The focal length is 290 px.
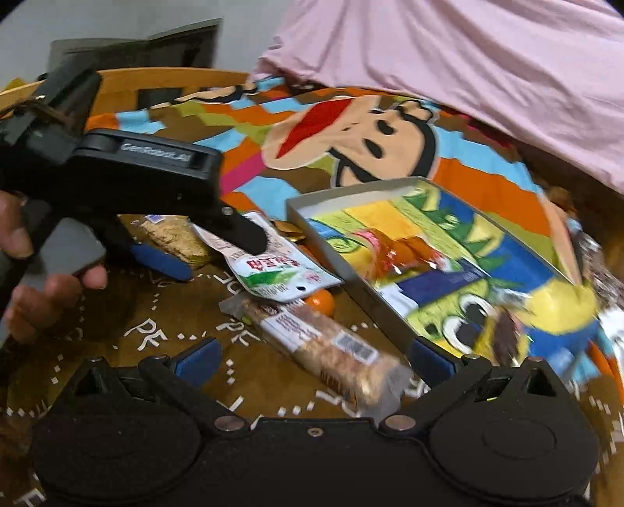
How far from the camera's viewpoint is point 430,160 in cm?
46.4

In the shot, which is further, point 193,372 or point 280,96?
point 280,96

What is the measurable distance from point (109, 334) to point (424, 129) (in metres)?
0.583

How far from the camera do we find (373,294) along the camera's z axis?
231mm

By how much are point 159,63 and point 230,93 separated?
149.8 centimetres

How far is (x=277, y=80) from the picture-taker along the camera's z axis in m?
0.721

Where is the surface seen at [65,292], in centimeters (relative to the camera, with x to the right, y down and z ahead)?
(-12.7, 1.1, 10.7)

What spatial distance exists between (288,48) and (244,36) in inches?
24.63

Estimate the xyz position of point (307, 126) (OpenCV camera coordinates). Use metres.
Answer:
(-0.015, -0.262, 0.491)

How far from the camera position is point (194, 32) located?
1174 mm

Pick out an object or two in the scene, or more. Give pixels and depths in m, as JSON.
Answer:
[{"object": "nut bar", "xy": [324, 347], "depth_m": 0.189}, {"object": "orange wrapper", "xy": [402, 245], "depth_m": 0.287}, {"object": "pale crispy bar", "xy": [172, 234], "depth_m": 0.272}, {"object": "grey tin tray", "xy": [374, 312], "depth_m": 0.238}]

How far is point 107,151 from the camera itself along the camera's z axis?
0.300 feet

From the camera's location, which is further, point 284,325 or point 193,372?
point 284,325

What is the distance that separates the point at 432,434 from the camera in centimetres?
5.0

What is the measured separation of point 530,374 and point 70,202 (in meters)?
0.205

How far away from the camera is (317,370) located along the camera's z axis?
0.598ft

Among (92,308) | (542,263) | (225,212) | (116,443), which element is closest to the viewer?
(116,443)

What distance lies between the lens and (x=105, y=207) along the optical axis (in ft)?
0.378
